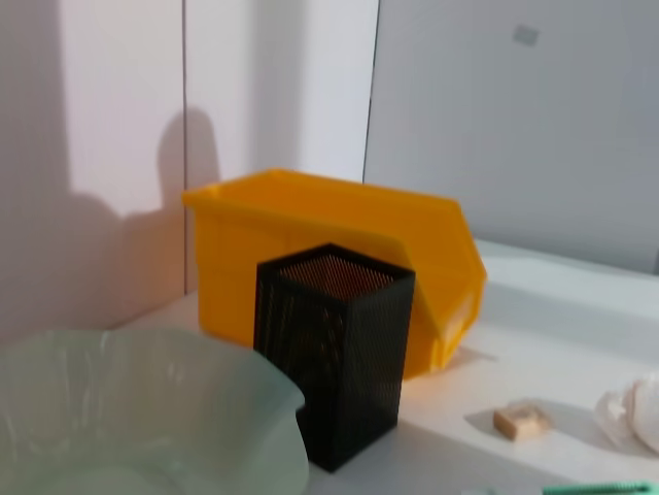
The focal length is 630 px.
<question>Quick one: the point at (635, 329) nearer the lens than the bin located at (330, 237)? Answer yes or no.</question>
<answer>No</answer>
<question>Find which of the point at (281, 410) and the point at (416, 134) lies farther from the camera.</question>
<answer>The point at (416, 134)</answer>
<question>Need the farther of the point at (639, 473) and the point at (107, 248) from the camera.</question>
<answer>The point at (107, 248)</answer>
